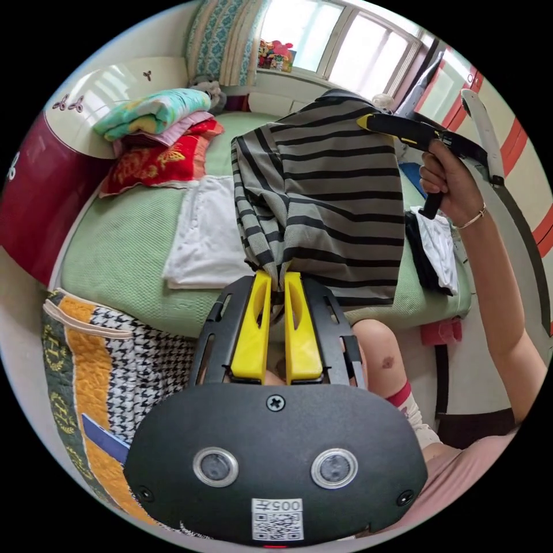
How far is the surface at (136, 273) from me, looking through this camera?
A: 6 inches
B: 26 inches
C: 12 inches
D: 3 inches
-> C
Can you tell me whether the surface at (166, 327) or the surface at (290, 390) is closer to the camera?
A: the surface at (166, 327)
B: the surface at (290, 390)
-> B
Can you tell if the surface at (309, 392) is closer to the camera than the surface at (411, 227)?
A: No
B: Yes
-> B
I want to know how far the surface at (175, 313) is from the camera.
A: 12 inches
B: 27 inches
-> A
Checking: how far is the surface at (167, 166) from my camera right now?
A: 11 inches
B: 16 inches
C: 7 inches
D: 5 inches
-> B
